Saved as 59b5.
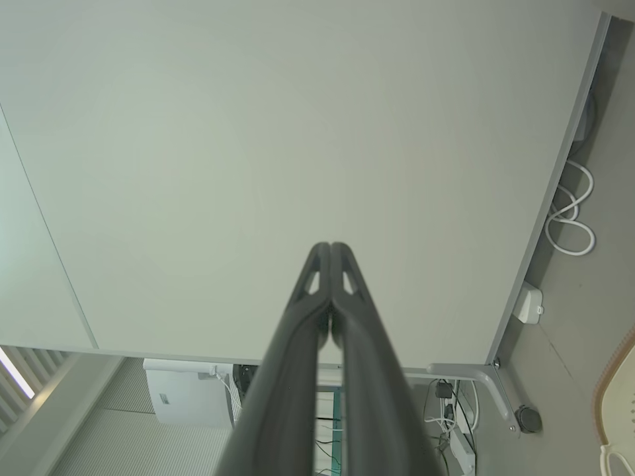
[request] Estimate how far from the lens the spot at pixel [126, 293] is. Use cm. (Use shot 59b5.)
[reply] 88 cm
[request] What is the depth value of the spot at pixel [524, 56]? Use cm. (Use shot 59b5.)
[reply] 54 cm
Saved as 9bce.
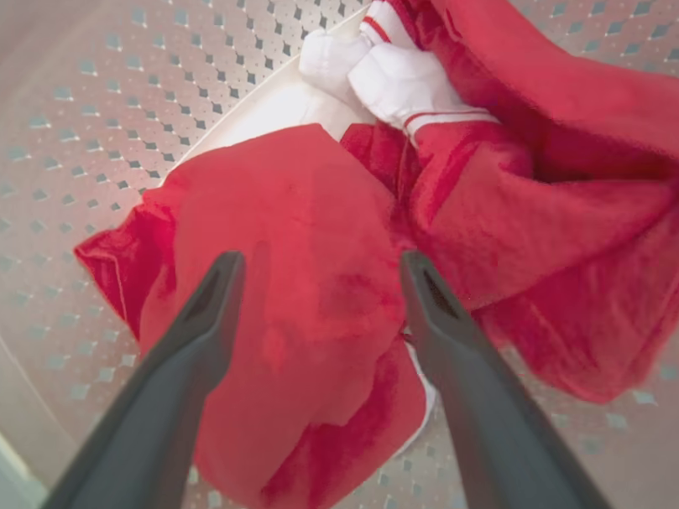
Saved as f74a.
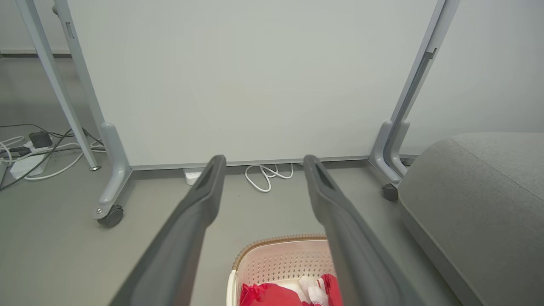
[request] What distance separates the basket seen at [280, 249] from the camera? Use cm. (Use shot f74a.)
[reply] 44 cm
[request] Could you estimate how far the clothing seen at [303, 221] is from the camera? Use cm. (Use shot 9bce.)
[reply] 14 cm
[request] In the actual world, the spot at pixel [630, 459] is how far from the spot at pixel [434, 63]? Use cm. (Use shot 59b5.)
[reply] 66 cm
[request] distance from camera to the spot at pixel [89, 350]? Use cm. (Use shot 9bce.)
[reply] 15 cm
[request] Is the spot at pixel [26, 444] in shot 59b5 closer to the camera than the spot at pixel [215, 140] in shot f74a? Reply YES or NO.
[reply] NO
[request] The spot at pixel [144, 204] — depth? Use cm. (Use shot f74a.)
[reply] 66 cm
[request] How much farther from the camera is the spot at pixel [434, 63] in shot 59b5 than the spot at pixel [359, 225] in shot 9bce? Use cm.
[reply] 41 cm
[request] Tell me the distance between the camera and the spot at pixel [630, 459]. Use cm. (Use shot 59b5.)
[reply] 37 cm
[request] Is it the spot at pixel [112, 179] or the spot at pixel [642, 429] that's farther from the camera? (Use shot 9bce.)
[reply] the spot at pixel [112, 179]
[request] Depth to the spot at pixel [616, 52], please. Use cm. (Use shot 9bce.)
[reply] 19 cm
